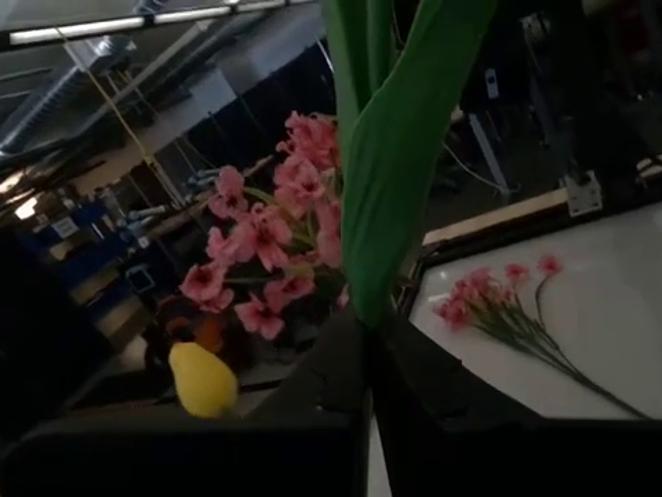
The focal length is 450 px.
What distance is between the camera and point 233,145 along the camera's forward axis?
486.9cm

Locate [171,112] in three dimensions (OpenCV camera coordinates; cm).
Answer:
(-176.5, -150.4, 495.6)

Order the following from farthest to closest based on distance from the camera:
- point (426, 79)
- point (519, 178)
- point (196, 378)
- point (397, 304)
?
point (519, 178), point (397, 304), point (196, 378), point (426, 79)

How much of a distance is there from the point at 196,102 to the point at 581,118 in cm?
484.6

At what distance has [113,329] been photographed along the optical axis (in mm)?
4251

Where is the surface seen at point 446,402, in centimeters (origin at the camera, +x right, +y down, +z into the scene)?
(1.6, 2.2, 6.2)

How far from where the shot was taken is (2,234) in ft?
12.971

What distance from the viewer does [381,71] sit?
0.284 feet

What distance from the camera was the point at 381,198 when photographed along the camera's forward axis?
0.089 meters

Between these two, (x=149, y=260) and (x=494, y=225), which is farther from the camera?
(x=149, y=260)

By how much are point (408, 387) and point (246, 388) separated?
285.4 centimetres

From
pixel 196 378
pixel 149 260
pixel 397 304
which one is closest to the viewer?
pixel 196 378

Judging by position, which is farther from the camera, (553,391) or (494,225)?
(494,225)

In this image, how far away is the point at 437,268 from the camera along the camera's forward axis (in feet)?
2.887

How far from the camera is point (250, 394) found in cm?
265.7

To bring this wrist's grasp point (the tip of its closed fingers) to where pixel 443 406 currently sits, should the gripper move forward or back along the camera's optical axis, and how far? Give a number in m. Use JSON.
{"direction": "back", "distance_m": 0.048}

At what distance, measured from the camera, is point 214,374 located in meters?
0.264

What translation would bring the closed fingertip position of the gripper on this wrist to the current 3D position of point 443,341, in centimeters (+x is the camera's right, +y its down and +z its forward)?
(15.8, 11.9, 55.7)

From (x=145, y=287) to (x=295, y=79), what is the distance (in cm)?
257.4

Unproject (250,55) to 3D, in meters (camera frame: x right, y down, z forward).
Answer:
(-0.863, -2.059, 4.790)

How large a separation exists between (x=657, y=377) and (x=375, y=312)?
0.473m

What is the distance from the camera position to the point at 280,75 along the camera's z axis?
15.396 ft

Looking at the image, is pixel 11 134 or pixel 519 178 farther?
pixel 11 134

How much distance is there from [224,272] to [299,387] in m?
0.260

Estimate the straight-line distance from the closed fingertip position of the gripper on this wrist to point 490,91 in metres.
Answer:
0.352

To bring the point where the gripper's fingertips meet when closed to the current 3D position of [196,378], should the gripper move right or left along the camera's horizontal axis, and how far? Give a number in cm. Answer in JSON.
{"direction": "left", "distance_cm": 8.9}

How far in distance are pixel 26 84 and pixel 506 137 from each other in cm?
465.4
